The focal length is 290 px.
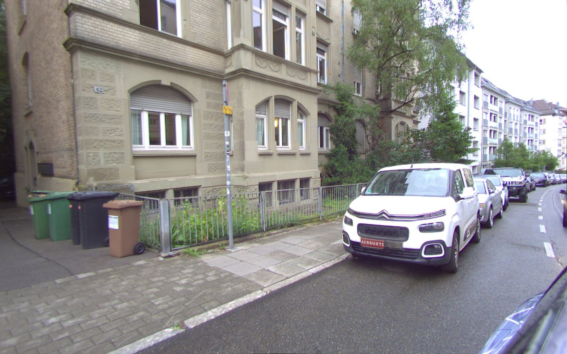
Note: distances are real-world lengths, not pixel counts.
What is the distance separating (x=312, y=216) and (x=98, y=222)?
643cm

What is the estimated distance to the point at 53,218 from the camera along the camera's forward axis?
6.42m

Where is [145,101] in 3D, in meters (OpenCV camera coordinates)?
(-3.83, -1.97, 8.36)

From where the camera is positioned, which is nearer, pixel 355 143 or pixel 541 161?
pixel 355 143

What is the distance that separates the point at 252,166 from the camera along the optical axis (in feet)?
32.4

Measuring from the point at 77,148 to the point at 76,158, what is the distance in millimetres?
261

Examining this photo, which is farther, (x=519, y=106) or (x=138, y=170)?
(x=519, y=106)

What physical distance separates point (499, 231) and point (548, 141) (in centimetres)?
9670

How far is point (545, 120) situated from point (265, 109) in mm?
99102

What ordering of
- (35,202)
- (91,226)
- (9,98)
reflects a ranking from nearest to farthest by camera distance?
1. (91,226)
2. (35,202)
3. (9,98)

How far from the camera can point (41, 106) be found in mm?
10053

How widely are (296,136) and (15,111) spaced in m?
13.7

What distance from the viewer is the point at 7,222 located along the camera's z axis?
10038 millimetres

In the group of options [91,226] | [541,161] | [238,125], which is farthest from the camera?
[541,161]

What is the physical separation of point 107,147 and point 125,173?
2.56ft

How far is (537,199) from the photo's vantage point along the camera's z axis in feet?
56.3

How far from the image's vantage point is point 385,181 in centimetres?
686

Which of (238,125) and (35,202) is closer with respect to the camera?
(35,202)

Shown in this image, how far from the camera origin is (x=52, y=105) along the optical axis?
8.95 meters

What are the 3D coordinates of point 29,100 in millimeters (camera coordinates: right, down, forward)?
(-10624, -2987, 12451)

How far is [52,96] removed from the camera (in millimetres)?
8956

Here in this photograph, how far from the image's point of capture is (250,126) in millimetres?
9812

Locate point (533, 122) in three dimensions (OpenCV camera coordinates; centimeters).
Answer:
(5954, -1146, 6873)
